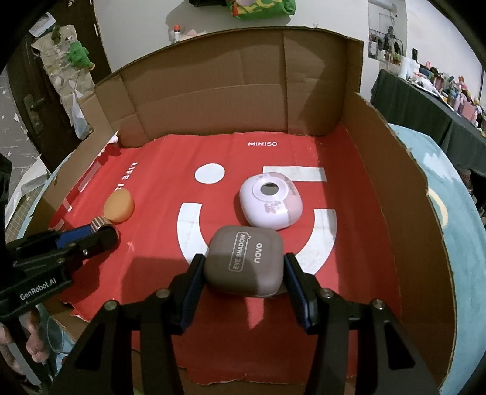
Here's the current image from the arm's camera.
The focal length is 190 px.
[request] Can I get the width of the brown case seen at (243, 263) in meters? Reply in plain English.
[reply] That'd be about 0.046 m.
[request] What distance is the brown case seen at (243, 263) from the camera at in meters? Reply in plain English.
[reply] Approximately 0.104 m.
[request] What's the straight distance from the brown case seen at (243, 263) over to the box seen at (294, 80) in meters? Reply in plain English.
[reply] About 0.190 m apart.
